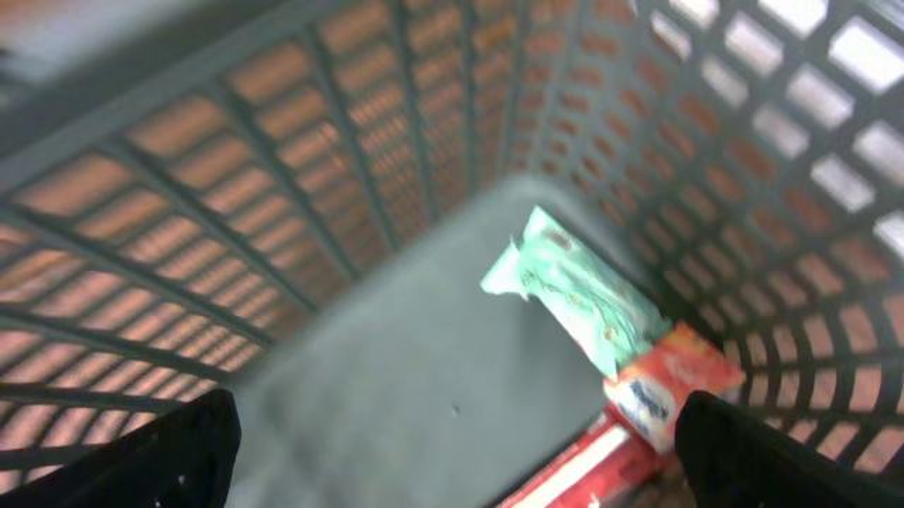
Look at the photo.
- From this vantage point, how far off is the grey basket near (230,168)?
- about 18.2cm
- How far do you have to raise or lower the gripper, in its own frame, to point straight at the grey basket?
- up by 2.3cm
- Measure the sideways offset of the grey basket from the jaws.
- left by 8.9cm
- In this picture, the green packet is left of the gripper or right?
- right
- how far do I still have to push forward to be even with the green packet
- about 20.9cm
